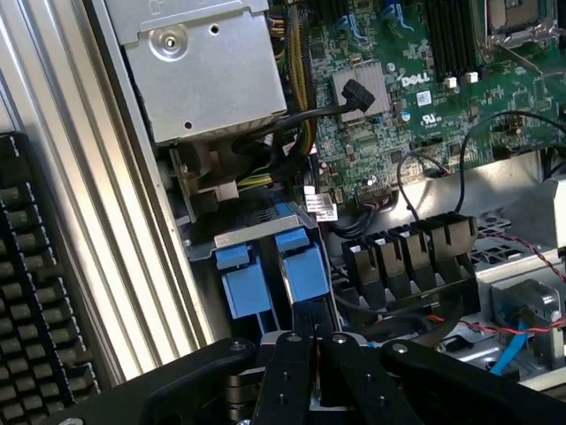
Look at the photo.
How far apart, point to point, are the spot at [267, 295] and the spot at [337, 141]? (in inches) 7.0 inches
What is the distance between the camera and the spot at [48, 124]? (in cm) 30.5 centimeters
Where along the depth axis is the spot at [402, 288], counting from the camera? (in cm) 26.2 centimeters
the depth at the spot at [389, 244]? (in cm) 26.0 centimeters
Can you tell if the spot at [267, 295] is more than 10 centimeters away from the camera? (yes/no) Yes
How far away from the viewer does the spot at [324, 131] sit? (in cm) 31.3 centimeters
